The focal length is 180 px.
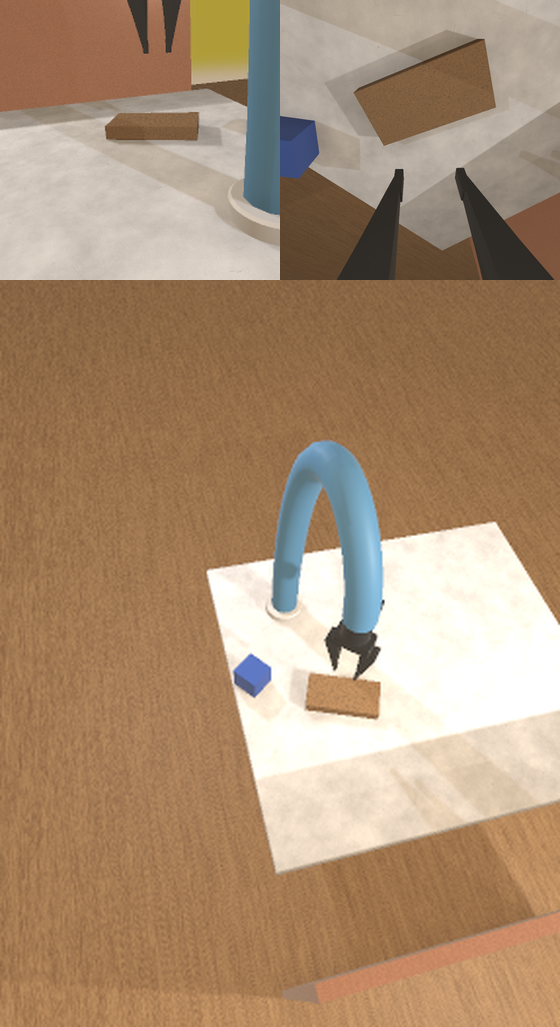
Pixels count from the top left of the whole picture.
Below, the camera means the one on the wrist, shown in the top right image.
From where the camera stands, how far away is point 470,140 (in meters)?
0.283

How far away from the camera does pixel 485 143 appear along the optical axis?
0.286 metres

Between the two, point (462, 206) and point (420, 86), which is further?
point (462, 206)

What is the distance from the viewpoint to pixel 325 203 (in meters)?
1.513

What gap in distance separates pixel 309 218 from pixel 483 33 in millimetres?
1942

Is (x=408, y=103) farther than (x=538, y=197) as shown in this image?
No

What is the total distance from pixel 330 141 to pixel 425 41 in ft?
0.654

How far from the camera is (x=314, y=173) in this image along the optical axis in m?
1.345

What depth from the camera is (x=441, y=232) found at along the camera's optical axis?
404mm

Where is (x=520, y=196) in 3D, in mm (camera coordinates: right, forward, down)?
(197, 350, 110)

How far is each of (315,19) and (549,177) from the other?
0.427 m

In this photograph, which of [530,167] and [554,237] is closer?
[530,167]

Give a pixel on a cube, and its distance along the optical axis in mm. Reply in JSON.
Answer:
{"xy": [297, 146], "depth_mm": 225}

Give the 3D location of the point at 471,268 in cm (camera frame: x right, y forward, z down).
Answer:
(61.7, 212.9, 153.0)

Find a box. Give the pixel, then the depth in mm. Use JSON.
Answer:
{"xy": [429, 93], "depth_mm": 218}

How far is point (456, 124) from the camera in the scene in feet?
0.880

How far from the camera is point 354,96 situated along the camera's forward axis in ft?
0.799

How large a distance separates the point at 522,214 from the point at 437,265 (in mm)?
1972

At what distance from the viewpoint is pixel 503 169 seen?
0.314m
